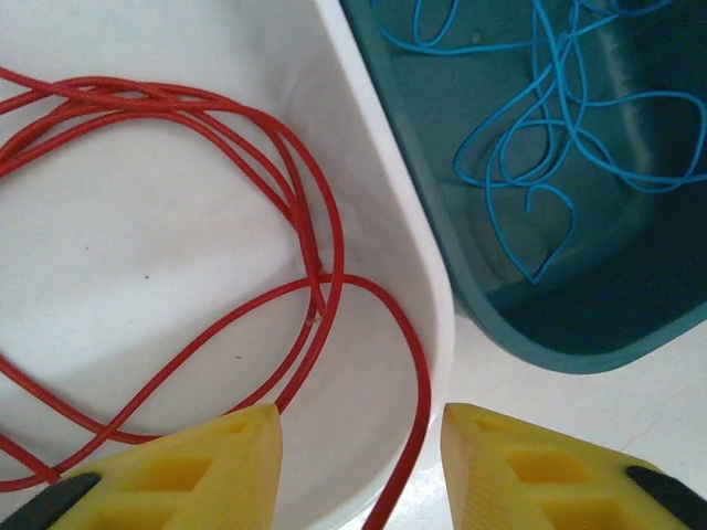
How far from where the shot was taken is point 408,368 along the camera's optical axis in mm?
116

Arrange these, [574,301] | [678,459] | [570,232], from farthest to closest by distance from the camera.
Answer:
[678,459]
[570,232]
[574,301]

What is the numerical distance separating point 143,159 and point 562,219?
17.3 cm

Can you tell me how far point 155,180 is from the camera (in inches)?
5.82

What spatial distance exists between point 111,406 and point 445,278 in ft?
0.387

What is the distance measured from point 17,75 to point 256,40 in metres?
0.074

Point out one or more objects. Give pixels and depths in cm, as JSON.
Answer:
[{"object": "white bowl", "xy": [425, 265], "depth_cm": 10.9}, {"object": "teal bin", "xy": [619, 320], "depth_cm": 14.4}]

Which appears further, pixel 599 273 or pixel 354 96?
pixel 599 273

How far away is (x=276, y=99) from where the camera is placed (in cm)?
15.0

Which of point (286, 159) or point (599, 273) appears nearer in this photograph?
point (286, 159)

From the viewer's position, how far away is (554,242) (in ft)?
0.635

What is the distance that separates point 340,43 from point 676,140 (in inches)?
6.80

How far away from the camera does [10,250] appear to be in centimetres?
13.6

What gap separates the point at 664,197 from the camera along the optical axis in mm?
198

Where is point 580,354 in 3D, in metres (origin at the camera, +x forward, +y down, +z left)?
(0.124, 0.026, -0.065)

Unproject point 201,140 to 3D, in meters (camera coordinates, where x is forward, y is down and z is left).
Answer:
(0.152, -0.043, 0.053)

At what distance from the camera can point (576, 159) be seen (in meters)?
0.196

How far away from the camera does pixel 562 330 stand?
15.0 cm
